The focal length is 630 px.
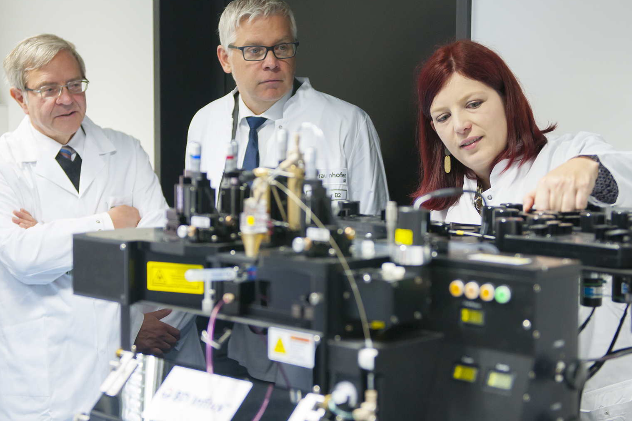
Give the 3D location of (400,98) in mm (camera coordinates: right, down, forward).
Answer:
(355, -467, 2644)

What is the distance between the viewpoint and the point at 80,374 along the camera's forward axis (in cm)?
201

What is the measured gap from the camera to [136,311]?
2.04m

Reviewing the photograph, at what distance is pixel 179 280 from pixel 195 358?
1140mm

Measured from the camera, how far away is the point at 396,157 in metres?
2.69

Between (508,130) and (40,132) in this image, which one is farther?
(40,132)

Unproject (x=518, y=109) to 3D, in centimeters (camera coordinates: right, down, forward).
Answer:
(58, -29, 180)

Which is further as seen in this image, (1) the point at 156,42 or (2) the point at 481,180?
(1) the point at 156,42

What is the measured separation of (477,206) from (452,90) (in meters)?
0.34

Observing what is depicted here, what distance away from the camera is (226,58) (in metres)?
2.38

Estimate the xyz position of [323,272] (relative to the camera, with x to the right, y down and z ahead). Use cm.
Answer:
(1, 10, 97)

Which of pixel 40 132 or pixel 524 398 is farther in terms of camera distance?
pixel 40 132

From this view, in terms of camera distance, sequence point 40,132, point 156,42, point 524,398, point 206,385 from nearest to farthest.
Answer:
point 524,398 → point 206,385 → point 40,132 → point 156,42

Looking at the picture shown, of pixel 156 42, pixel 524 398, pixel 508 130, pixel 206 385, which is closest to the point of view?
pixel 524 398

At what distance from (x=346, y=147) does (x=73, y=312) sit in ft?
3.47

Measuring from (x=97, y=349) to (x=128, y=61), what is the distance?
2034 mm

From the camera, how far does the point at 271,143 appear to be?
89.0 inches

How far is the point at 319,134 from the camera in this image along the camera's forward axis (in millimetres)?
1041

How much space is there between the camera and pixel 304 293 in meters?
1.03

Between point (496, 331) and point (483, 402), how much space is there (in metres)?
0.12

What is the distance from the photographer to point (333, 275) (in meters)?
0.98

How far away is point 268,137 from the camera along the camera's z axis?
2288 mm

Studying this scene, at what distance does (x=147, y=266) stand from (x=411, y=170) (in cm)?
160
